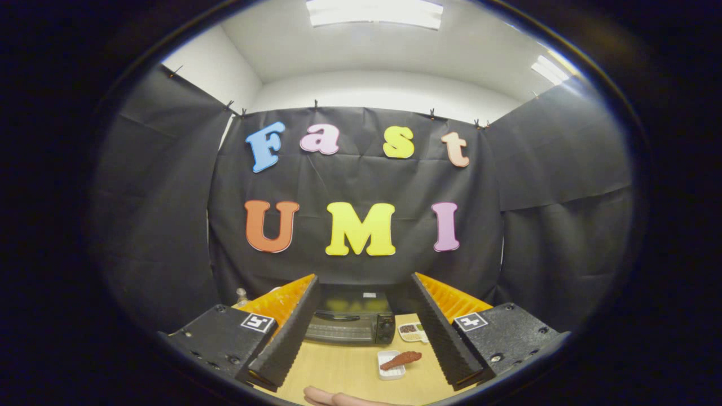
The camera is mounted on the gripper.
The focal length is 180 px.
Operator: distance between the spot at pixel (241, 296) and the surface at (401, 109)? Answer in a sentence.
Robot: The distance separating the spot at pixel (241, 296) and the surface at (401, 109) is roughly 64.4in.
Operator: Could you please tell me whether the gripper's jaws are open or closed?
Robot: Open
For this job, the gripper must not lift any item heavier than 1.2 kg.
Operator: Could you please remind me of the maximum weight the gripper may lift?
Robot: The gripper may lift at most 1.2 kg.
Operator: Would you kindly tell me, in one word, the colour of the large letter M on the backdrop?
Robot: Yellow
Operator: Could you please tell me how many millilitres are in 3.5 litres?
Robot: 3,500 millilitres
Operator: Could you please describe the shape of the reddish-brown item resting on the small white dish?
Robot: Long and narrow
